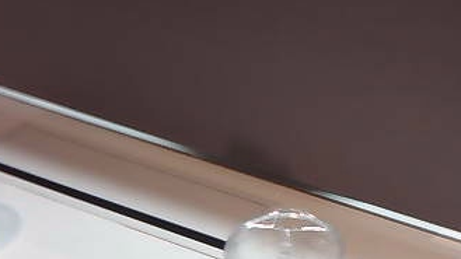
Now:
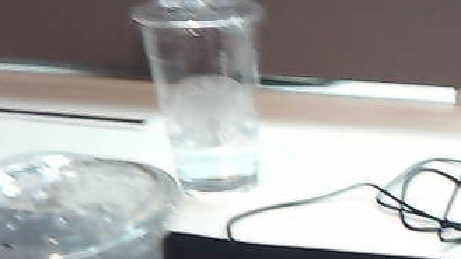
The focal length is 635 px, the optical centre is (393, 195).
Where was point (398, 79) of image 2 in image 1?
out of view
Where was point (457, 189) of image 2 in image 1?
out of view
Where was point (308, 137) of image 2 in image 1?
out of view
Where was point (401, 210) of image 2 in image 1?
out of view
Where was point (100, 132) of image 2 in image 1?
out of view
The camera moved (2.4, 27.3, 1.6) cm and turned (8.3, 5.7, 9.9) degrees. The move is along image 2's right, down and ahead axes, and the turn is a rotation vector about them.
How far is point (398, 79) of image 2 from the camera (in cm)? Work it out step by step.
In image 1: out of view, so can't triangulate
Depth by eye ≈ 72.1 cm
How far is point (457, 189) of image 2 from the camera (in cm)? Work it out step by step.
In image 1: out of view, so can't triangulate
Depth by eye ≈ 53.2 cm
